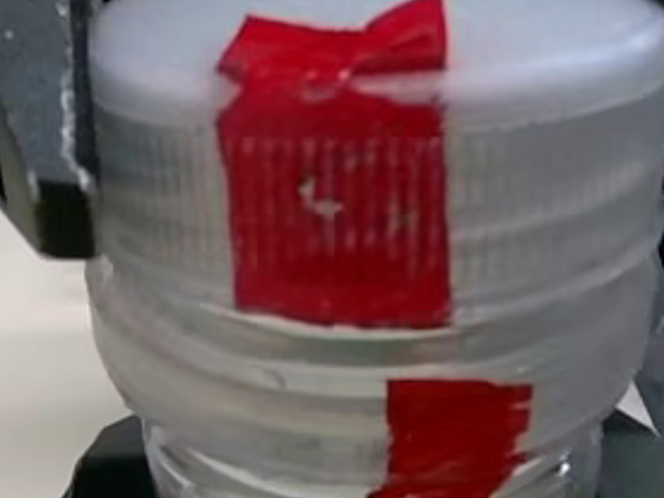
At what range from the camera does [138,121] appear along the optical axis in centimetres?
5.4

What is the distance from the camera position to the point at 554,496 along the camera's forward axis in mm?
59

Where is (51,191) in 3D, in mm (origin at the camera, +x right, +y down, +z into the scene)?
(-15, -3, 51)

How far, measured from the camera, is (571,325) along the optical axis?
0.178 feet

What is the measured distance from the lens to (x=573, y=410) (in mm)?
56

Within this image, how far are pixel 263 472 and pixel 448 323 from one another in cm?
1.4

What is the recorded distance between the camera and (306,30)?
55 mm

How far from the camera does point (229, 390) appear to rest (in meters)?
0.054

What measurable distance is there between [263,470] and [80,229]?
0.058 ft

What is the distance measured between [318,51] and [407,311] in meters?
0.015

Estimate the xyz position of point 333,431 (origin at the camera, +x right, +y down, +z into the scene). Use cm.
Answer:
(0.0, 1.0, 5.3)

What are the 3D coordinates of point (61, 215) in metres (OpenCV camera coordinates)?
(-0.015, -0.002, 0.052)

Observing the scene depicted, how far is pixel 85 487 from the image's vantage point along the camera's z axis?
0.219 feet

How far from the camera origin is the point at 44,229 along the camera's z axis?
52 mm

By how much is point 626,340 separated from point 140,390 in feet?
0.096

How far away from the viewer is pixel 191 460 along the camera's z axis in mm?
58

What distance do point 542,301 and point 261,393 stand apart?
0.016 m
